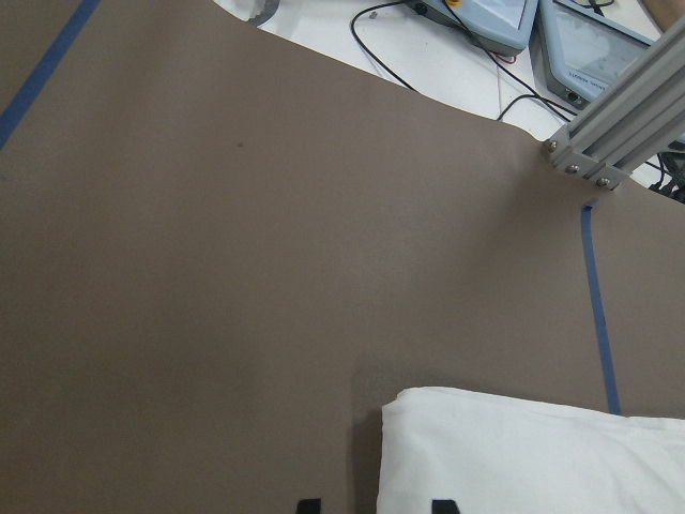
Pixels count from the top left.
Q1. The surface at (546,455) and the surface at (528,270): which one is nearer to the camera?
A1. The surface at (546,455).

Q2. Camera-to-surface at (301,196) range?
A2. 316 millimeters.

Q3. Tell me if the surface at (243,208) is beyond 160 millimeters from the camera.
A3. Yes.

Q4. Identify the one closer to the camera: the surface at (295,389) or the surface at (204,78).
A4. The surface at (295,389).

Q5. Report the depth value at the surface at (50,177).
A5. 262 millimeters.

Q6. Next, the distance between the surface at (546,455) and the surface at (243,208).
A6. 230 millimeters.

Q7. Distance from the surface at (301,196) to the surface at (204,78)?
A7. 106 millimeters.

